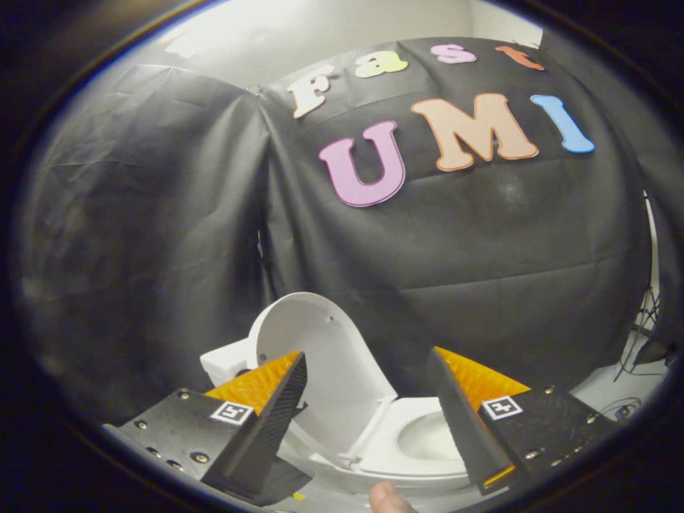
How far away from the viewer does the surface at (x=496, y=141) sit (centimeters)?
54.4 centimeters
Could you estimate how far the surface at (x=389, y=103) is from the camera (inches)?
27.7 inches
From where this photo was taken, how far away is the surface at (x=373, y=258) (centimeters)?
78.2 centimeters
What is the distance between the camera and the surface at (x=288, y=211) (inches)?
35.0 inches
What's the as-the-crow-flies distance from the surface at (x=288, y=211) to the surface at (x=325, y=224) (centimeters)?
16.5 centimeters
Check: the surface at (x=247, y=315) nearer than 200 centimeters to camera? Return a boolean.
true
